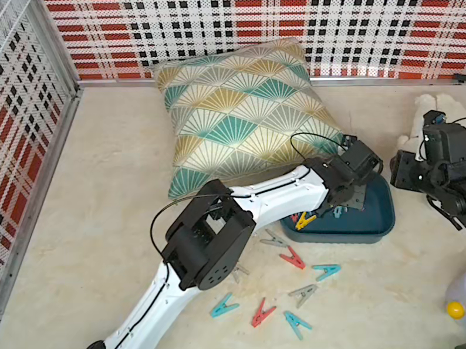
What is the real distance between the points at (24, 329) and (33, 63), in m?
0.63
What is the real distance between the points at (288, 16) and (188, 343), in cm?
79.8
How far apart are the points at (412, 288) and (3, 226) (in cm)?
88.9
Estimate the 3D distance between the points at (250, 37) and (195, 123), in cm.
36.7
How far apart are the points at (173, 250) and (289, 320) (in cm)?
35.1
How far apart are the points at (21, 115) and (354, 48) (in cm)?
88.9
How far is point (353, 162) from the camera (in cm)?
76.9
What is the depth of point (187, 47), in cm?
122.2
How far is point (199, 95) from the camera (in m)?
0.98
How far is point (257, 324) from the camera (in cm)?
82.0
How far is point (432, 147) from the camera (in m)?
0.66
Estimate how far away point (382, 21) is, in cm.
115.0
